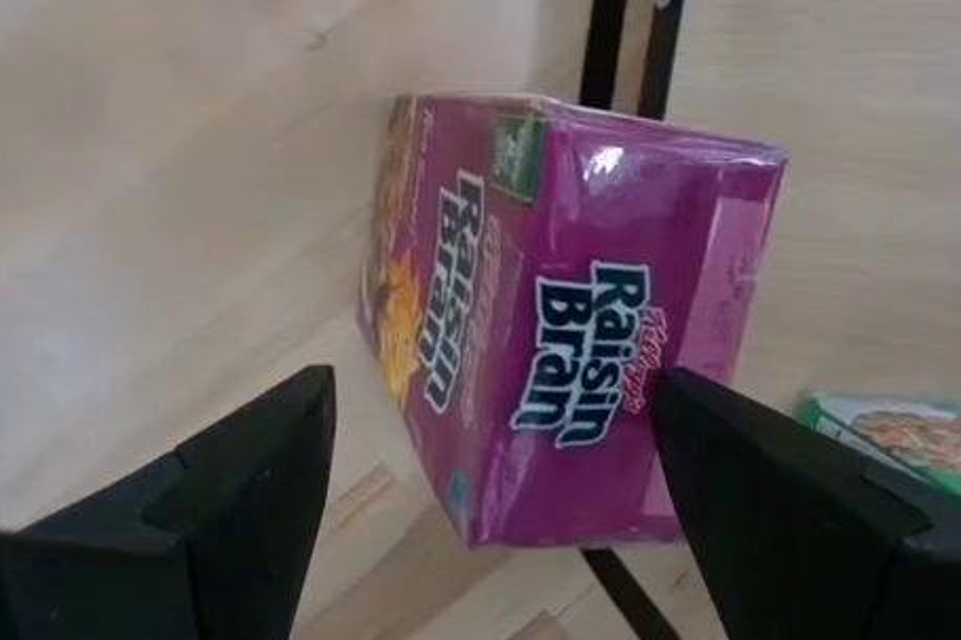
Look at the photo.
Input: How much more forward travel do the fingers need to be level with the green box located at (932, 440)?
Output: ~8.4 cm.
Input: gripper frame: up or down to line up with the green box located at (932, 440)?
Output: Down.
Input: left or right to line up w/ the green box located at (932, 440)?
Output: Right.
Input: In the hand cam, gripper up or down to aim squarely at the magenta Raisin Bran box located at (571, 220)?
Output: Up.
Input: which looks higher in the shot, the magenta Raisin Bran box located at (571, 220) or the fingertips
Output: The magenta Raisin Bran box located at (571, 220).
